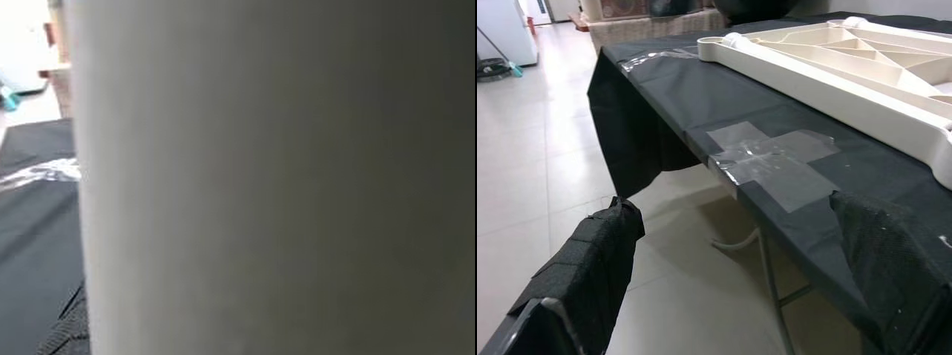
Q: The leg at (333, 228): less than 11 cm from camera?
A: Yes.
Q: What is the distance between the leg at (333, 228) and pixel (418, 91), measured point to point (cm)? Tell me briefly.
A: It comes to 1.3 cm.
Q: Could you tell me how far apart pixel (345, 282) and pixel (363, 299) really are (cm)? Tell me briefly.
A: roughly 0.2 cm
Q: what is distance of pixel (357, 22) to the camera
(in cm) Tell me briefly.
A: Around 4.2 cm.
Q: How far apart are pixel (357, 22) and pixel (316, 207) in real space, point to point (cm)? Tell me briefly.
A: I get 1.5 cm.
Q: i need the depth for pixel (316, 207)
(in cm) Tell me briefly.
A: Depth: 4.6 cm.
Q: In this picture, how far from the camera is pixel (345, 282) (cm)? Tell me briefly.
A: It's about 4.8 cm away.
